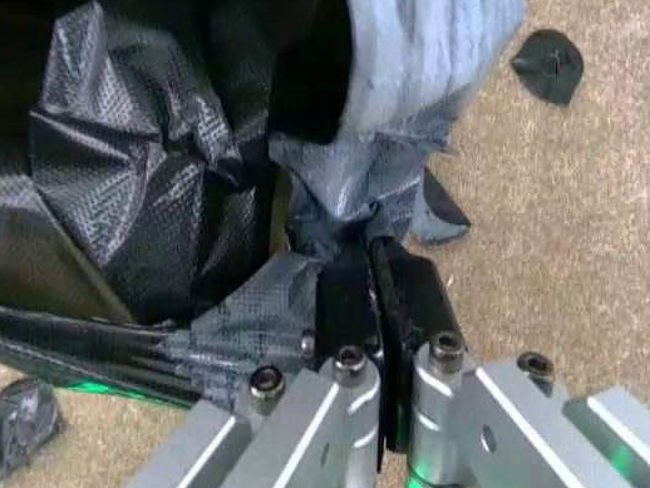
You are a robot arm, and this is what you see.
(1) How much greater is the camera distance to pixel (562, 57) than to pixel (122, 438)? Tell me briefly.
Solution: About 6.8cm further away.
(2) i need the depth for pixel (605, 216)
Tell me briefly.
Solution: Estimated at 36.5cm.
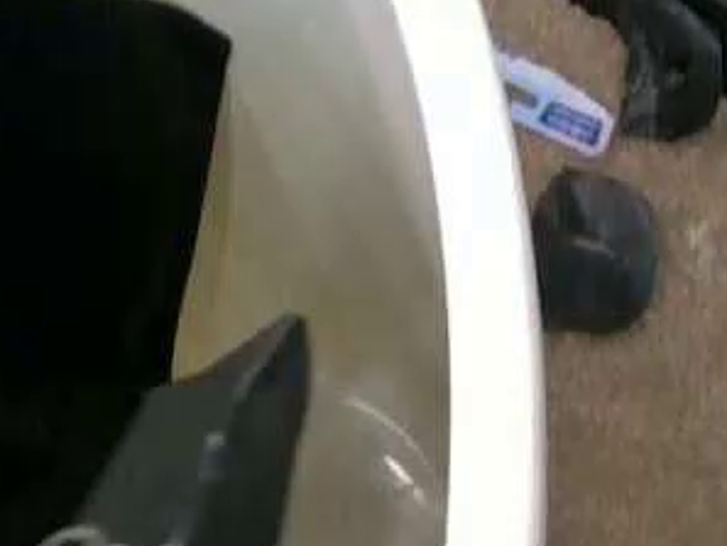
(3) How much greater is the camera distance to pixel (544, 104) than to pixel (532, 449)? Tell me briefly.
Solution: About 31.4cm further away.
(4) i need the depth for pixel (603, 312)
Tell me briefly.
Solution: Estimated at 36.2cm.
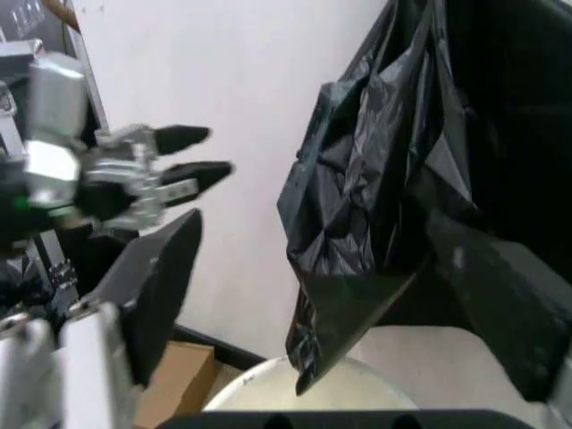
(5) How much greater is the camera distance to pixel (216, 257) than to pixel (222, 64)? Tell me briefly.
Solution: About 16.4cm further away.
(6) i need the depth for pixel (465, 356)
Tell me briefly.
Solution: Estimated at 42.2cm.
